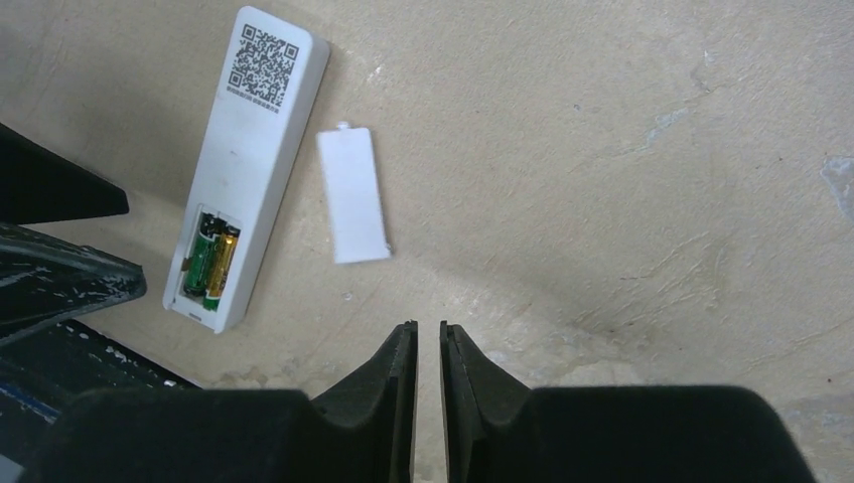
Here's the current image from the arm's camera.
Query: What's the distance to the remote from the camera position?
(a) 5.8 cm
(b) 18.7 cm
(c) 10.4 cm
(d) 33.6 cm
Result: b
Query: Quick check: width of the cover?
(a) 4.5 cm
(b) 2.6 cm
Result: b
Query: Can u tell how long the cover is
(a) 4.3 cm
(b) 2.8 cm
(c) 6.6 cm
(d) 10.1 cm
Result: c
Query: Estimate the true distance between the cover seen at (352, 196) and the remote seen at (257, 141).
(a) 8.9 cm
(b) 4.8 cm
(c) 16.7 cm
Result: b
